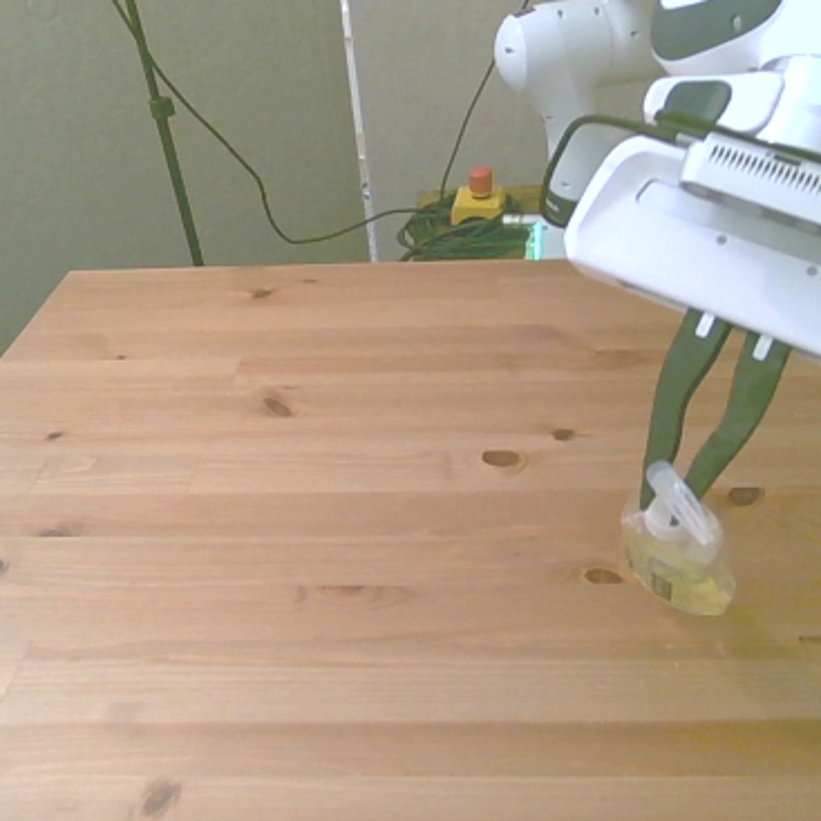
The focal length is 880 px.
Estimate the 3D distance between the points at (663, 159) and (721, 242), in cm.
5.4
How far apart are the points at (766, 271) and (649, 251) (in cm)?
5.7
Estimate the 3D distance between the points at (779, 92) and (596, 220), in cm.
10.6
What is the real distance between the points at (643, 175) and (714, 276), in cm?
6.7
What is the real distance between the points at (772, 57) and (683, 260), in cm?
10.7
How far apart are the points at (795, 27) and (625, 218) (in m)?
0.12
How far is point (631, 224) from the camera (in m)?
0.45
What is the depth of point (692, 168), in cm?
44.0
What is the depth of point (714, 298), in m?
0.42
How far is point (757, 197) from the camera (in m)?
0.43
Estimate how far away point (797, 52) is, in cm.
41.3
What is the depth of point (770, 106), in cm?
41.1
